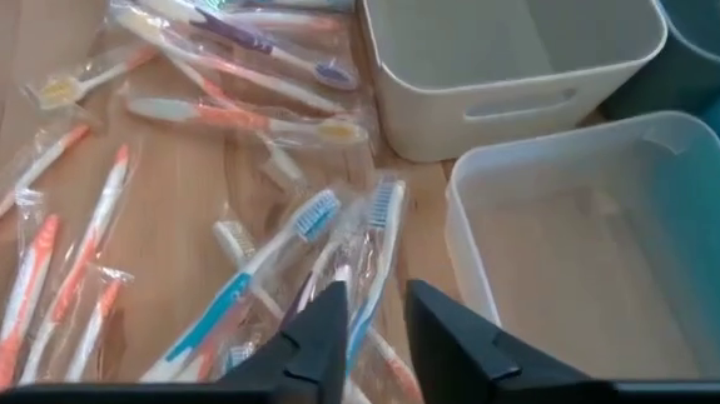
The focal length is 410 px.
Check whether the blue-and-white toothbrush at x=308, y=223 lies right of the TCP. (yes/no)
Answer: No
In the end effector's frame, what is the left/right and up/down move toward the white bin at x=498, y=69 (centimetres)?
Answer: 9.7 cm right, then 5.8 cm up
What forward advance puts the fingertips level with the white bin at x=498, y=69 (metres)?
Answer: 0.205 m
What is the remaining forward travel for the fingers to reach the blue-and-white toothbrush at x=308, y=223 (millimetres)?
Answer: 110 mm
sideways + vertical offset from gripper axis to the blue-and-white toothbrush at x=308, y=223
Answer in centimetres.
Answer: 3.0 cm left, then 2.1 cm down
